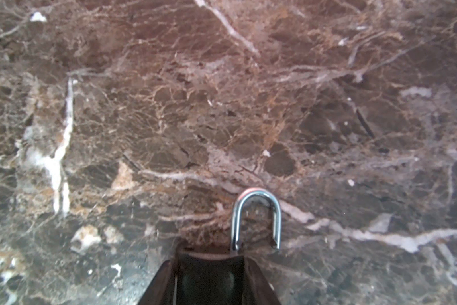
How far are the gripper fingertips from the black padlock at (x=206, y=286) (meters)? 0.01 meters
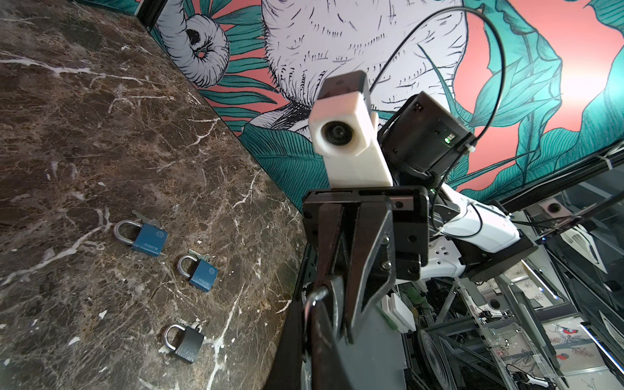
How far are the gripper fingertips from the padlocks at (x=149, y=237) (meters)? 0.31 meters
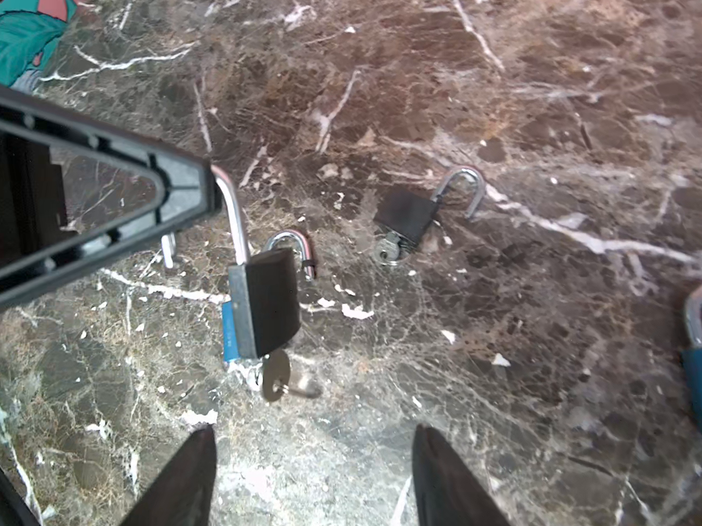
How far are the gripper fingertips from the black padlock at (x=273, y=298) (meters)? 0.04 meters
